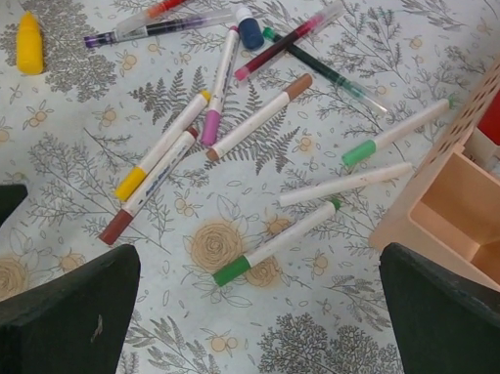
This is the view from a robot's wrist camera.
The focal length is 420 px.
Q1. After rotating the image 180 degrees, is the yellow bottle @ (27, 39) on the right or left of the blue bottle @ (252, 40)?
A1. Right.

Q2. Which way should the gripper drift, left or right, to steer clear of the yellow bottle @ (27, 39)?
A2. Right.

